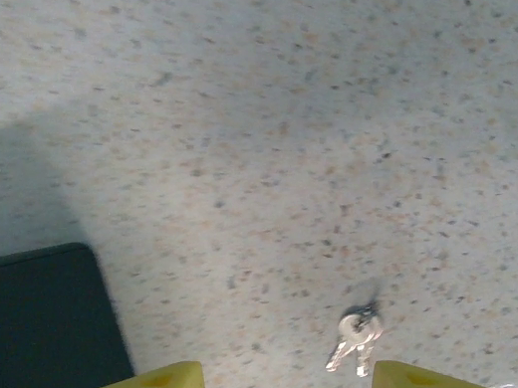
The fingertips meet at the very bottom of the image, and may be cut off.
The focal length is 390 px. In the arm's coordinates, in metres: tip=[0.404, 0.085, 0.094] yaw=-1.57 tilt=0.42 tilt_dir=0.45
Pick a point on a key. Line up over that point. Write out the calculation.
Key: pixel (357, 341)
Where the gripper would land: (321, 299)
Offset right in the picture ≈ 0.015 m
Offset up in the picture ≈ -0.019 m
Picture right, in the arm's axes = (cos(yaw), sin(yaw)) = (cos(-1.57), sin(-1.57)) = (0.001, -1.000)
Picture up, in the arm's axes = (-sin(yaw), cos(yaw)) = (1.000, 0.001)
Move = offset right × picture right + offset up × picture up = 0.015 × (0.001, -1.000) + (-0.019) × (1.000, 0.001) = (-0.019, -0.015) m
Goal = tip + move = (0.404, 0.085) + (-0.019, -0.015) = (0.385, 0.070) m
Length of the move = √((-0.019)² + (-0.015)²) = 0.024 m
Lined up to begin with (within 0.02 m)? 0.024 ≥ 0.02, so no
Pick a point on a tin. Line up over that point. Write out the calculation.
Tin: pixel (30, 321)
Where the gripper would land: (321, 299)
Offset right in the picture ≈ -0.105 m
Offset up in the picture ≈ -0.002 m
Picture right, in the arm's axes = (cos(yaw), sin(yaw)) = (cos(-1.57), sin(-1.57)) = (0.001, -1.000)
Picture up, in the arm's axes = (-sin(yaw), cos(yaw)) = (1.000, 0.001)
Move = offset right × picture right + offset up × picture up = -0.105 × (0.001, -1.000) + (-0.002) × (1.000, 0.001) = (-0.002, 0.105) m
Goal = tip + move = (0.404, 0.085) + (-0.002, 0.105) = (0.402, 0.190) m
Length of the move = √((-0.002)² + 0.105²) = 0.105 m
Lined up to begin with (within 0.02 m)? 0.105 ≥ 0.02, so no
